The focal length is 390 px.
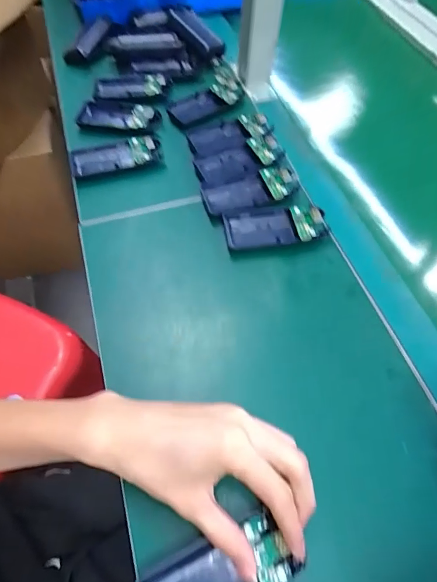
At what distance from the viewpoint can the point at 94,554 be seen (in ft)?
1.271

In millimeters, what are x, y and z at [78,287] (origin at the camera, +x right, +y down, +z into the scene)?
(-440, -12, 1221)

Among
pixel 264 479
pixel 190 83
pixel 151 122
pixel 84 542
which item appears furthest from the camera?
pixel 190 83

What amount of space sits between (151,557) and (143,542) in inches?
0.46

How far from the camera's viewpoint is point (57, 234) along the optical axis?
3.654ft

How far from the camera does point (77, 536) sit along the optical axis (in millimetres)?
397

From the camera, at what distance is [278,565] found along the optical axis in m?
0.242

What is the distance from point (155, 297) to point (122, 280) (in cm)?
3.9

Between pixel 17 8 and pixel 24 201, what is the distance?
1.453 feet

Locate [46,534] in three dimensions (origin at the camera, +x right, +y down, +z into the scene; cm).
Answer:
(-17.2, 24.3, 38.7)

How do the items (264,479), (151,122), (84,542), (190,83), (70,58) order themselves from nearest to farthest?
(264,479) < (84,542) < (151,122) < (190,83) < (70,58)

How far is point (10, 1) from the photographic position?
73.5cm

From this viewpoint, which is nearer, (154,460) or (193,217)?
(154,460)

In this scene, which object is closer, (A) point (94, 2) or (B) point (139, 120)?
(B) point (139, 120)

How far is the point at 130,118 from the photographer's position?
485 mm

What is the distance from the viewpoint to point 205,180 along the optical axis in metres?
0.423

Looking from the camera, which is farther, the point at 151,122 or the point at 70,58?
the point at 70,58

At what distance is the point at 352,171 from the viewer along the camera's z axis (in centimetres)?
220.3

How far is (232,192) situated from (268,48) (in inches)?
28.55

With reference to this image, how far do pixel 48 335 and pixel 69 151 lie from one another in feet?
1.112

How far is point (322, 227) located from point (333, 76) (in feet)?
4.813

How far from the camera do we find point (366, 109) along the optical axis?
1.787 m

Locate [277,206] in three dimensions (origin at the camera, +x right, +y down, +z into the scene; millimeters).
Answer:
(62, -89, 409)
